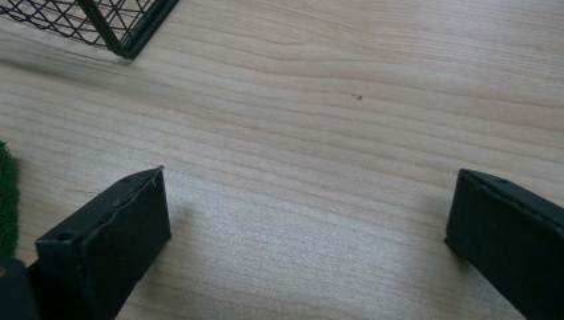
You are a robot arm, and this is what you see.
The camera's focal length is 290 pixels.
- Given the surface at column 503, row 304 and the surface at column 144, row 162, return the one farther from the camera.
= surface at column 144, row 162
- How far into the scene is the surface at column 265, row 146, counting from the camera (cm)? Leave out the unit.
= 11.1
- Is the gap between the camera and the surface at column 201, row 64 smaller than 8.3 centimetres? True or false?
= False
